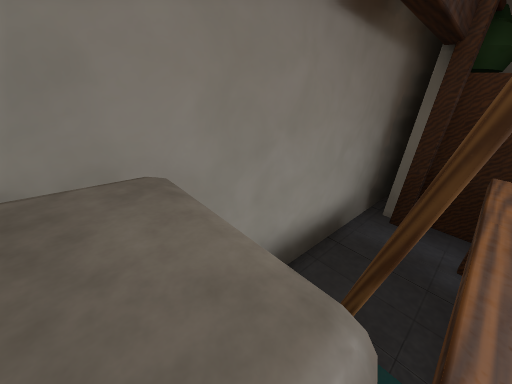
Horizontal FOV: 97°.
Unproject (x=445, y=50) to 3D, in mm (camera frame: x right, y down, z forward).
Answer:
(1689, -1261, 2006)

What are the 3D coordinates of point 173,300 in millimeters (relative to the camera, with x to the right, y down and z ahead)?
(-59, 78, 162)

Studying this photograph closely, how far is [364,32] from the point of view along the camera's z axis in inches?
55.55

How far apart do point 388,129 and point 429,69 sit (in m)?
1.005

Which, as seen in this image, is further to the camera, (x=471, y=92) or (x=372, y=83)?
(x=471, y=92)

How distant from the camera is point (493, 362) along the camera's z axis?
0.463 meters

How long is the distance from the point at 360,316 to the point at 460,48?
2238 mm

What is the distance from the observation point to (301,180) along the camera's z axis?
59.59 inches

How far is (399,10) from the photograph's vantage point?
1620 mm

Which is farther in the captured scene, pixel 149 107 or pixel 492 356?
pixel 149 107

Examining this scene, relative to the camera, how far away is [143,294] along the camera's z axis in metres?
0.165

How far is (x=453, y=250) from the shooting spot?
7.114ft

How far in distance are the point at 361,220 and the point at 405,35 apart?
1.760 m

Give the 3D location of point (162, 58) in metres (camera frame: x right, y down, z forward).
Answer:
(-0.290, -0.414, 0.697)

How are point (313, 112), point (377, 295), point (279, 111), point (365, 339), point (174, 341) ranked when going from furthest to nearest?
1. point (377, 295)
2. point (313, 112)
3. point (279, 111)
4. point (365, 339)
5. point (174, 341)

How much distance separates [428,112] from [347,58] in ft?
4.528

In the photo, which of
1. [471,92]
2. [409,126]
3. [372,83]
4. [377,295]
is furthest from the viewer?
[409,126]

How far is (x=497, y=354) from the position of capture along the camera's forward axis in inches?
18.84

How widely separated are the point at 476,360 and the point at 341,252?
1589 millimetres

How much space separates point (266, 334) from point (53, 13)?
0.780 meters

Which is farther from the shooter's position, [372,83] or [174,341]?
[372,83]

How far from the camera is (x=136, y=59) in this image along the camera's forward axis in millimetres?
653

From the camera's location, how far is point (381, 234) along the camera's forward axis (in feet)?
7.645
